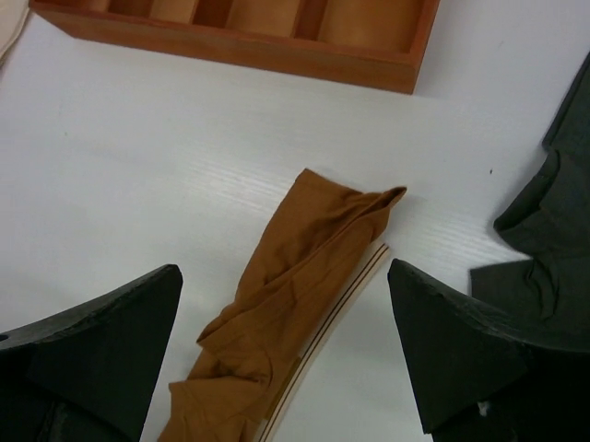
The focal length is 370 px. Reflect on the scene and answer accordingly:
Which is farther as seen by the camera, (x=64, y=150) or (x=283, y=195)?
(x=64, y=150)

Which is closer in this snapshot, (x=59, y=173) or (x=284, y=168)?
(x=284, y=168)

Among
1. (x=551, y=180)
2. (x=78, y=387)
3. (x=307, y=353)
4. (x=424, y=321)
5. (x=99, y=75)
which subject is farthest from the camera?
(x=99, y=75)

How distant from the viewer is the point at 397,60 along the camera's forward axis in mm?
229

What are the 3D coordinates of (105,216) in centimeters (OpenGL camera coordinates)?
(-18.0, 0.6, -34.0)

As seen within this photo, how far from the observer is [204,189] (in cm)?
31.4

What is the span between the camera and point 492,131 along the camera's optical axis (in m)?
0.256

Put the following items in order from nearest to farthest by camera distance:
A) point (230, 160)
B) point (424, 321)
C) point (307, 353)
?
point (424, 321), point (307, 353), point (230, 160)

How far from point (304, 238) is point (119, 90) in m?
0.237

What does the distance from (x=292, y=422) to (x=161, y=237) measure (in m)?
0.189

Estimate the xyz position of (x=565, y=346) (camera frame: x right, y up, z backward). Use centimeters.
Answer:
(4.6, -2.1, -6.2)

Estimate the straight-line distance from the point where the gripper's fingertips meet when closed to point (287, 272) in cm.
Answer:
11.8

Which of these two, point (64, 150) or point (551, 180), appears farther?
point (64, 150)

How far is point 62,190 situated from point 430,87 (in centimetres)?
34.9

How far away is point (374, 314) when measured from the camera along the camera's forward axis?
0.270 meters

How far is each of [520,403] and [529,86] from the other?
0.258m

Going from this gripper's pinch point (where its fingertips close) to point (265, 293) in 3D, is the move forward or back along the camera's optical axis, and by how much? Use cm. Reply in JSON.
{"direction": "forward", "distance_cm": 11.9}

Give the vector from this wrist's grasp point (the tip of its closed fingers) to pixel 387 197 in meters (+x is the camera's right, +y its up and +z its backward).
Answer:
(0.069, 0.038, -0.106)

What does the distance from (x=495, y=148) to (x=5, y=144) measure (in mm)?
466

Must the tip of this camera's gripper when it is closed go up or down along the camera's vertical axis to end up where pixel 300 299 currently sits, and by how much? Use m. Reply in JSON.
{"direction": "down", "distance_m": 0.035}

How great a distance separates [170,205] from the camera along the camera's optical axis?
0.322 metres

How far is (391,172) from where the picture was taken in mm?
272

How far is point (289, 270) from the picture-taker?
26.6 centimetres

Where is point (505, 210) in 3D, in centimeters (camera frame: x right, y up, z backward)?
(14.2, 0.9, -24.6)

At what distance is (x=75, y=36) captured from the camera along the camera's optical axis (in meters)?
0.358

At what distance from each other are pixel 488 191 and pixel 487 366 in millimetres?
210

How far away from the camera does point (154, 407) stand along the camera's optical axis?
0.314 meters
